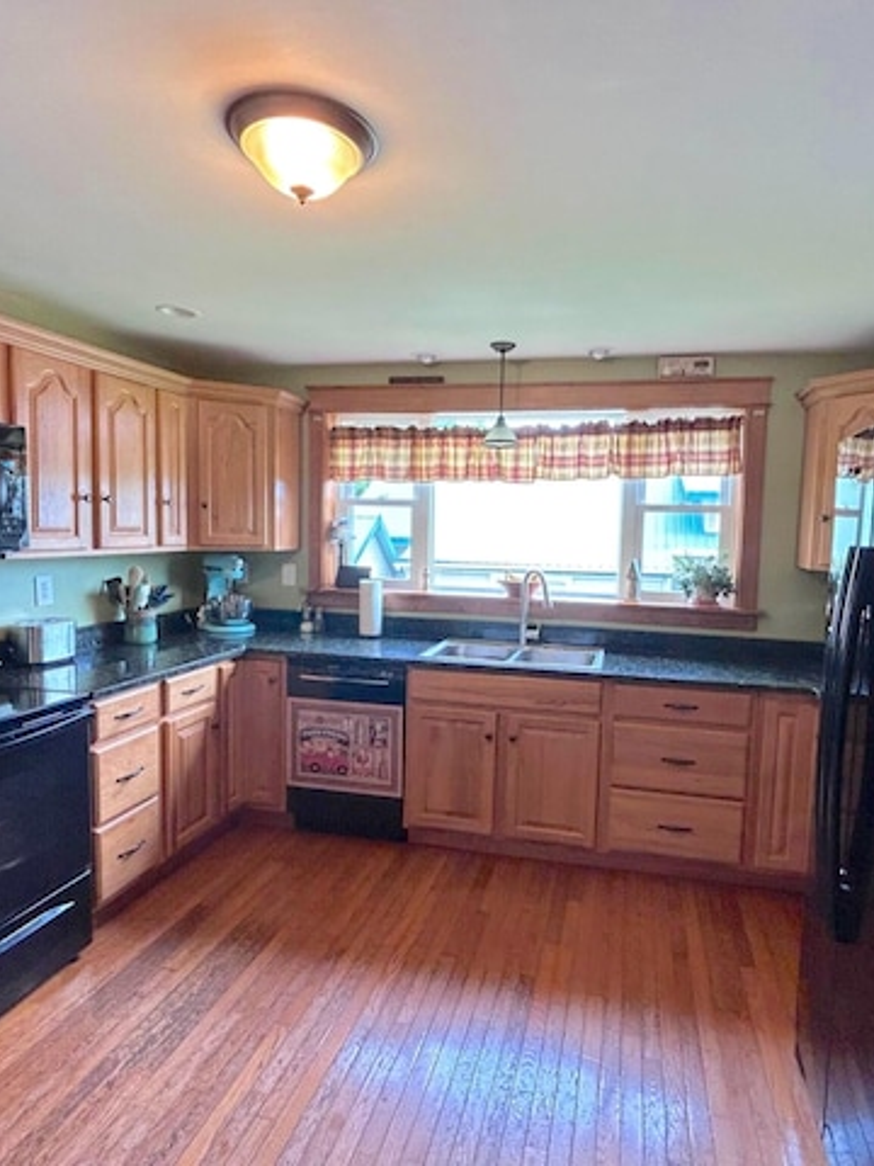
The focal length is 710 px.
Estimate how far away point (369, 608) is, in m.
3.545
